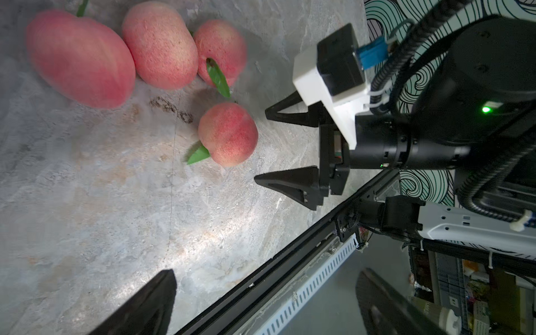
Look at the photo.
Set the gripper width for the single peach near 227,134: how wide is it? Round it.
3 inches
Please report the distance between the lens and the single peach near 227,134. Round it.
9 inches
